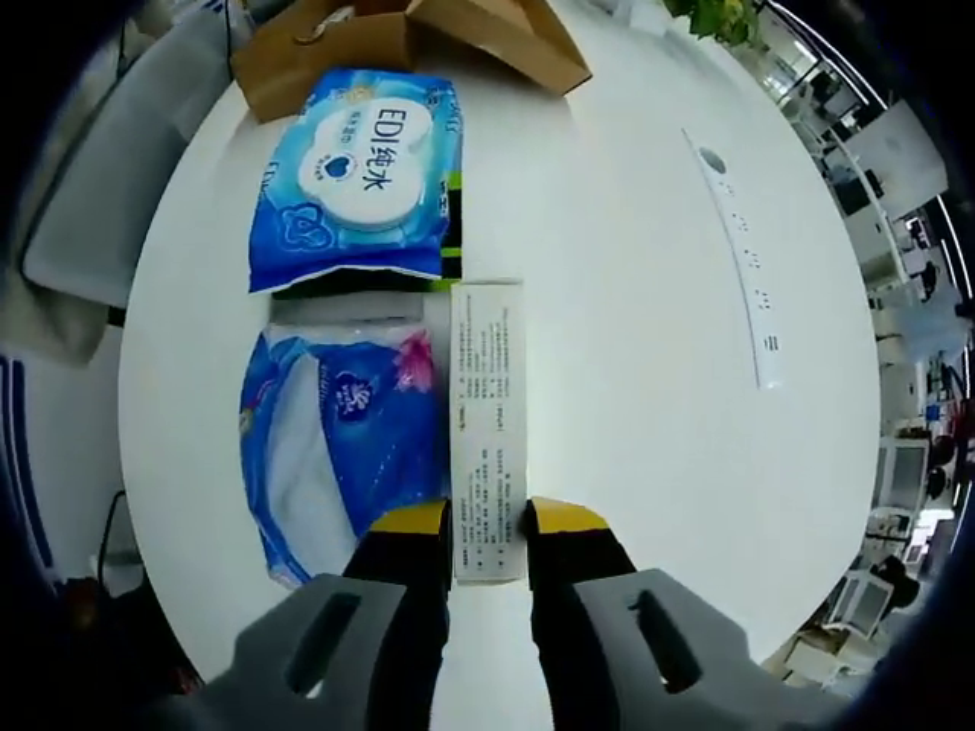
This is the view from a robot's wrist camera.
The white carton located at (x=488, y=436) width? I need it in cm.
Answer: 3
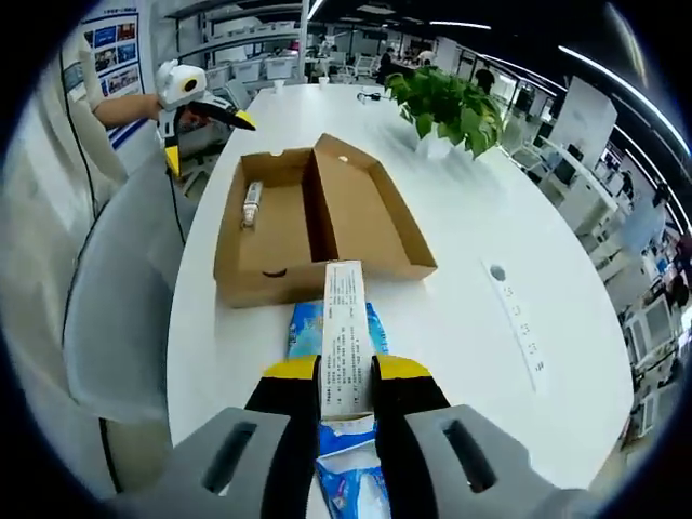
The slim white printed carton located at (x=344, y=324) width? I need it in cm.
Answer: 3
